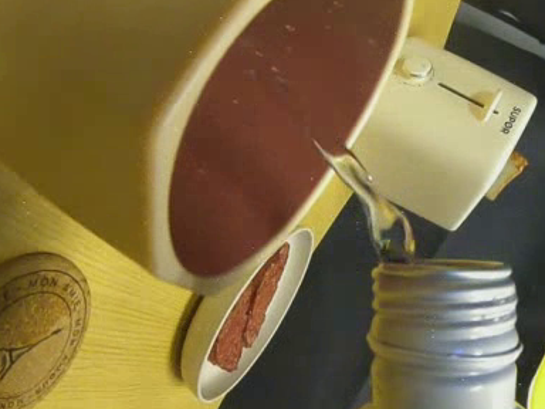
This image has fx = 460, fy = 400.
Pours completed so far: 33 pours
I'd like the distance from the camera to pixel <327, 385>. 63.5 centimetres
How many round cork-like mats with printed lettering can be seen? One
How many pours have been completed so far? 33 pours
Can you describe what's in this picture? Clear liquid runs between a silvery threaded bottle neck and a large cream container with a dark red inside, with a toaster, a dish of reddish-brown strips and a round cork-like mat nearby.
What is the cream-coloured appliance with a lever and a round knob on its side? A toaster
how far between the cup located at <112, 67> and pixel <321, 210> 52.8 centimetres
Please report the distance between the lens and pixel <315, 402>. 62.8 centimetres
Find which of the cup located at <112, 67> and pixel <321, 210> lies farther from the camera. Pixel <321, 210>
